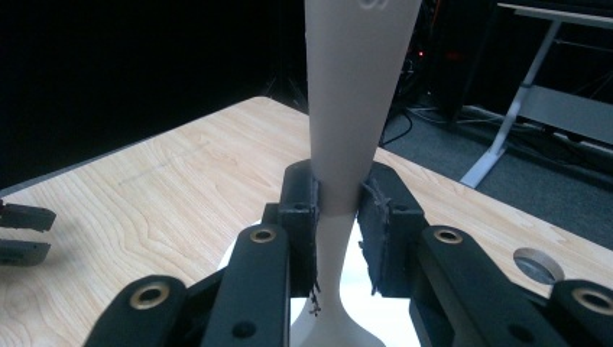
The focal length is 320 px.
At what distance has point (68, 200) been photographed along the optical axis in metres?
0.408

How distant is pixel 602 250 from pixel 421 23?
1.688 meters

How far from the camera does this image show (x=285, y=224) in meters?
0.075

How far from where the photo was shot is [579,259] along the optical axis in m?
0.360

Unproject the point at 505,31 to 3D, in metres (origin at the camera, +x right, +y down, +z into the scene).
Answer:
(1.046, -0.746, 1.636)

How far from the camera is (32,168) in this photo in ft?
3.788

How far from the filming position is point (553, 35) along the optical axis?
1.167 meters

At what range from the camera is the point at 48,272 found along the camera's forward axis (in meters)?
0.322

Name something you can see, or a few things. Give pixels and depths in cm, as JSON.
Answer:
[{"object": "handle", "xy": [353, 109], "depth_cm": 7.0}]

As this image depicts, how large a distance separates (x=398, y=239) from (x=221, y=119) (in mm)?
557

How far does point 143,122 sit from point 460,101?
1564 millimetres

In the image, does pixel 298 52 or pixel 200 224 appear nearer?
pixel 200 224

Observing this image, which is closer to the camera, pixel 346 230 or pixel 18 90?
pixel 346 230

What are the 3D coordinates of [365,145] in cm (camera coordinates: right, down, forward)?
(1.5, -0.7, 7.9)

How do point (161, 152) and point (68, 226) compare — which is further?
point (161, 152)

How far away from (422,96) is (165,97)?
4.993 feet

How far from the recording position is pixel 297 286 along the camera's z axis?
0.081 metres

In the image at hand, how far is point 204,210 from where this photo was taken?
0.404 m
